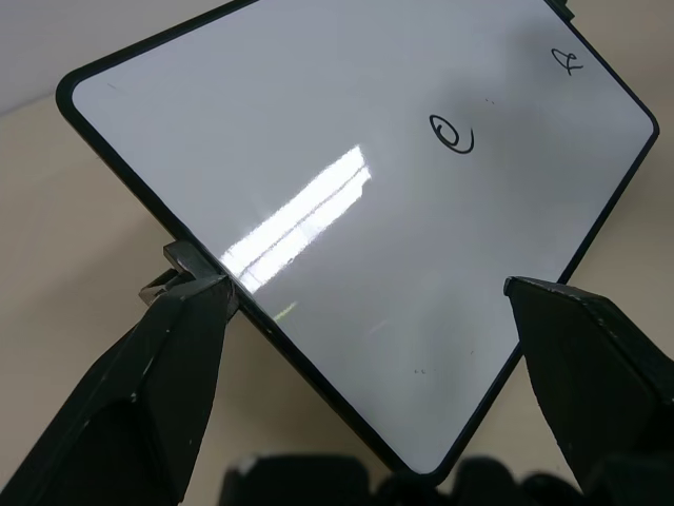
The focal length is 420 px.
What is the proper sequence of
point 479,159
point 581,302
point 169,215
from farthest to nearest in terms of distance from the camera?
point 479,159, point 169,215, point 581,302

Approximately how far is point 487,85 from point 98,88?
167 mm

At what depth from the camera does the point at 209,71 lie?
145mm

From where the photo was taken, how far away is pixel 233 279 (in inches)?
5.05

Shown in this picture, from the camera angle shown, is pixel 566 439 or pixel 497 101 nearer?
pixel 566 439

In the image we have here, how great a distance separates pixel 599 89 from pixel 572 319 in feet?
0.740

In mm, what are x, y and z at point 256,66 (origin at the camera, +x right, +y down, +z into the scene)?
(-30, -70, 153)

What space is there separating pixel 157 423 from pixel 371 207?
110 mm

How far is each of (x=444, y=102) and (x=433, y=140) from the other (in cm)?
2.3

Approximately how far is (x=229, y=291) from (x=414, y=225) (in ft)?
0.270

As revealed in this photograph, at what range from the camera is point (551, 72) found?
0.226 m

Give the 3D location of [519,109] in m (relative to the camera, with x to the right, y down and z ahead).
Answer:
(0.091, -0.072, 0.205)

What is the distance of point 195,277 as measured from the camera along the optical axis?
0.366 feet

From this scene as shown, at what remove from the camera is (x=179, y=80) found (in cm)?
14.0

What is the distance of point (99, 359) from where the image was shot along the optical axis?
6.5 centimetres

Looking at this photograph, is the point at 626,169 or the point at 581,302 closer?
the point at 581,302

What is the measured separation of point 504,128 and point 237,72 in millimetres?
126

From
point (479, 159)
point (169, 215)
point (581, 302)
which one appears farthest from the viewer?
point (479, 159)

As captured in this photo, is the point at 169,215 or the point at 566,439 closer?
the point at 566,439

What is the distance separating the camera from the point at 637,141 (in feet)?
0.790

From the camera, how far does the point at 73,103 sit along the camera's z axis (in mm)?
124

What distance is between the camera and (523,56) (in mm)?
220

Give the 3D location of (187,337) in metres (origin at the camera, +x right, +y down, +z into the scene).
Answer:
(-0.027, 0.015, 0.074)
